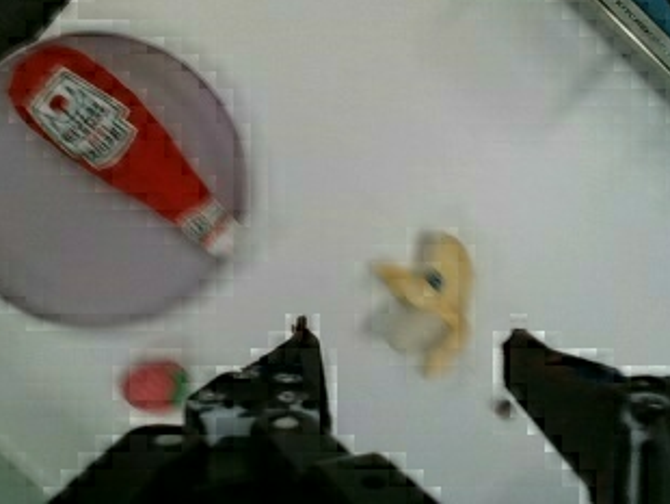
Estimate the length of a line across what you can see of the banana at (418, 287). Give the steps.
Real size: about 10.9 cm
Edge pixels: (415, 359), (421, 234)
Apparent size = sqrt((421 - 415)^2 + (359 - 234)^2) = 125 px
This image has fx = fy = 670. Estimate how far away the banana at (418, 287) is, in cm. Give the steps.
Distance from the camera = focal length * real size / apparent size = 670 * 10.9 / 125 = 58.4 cm
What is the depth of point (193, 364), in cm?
57.6
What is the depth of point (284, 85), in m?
0.59
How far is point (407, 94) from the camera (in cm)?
58.7
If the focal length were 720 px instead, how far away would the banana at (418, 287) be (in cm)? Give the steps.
Distance from the camera = focal length * real size / apparent size = 720 * 10.9 / 125 = 62.8 cm
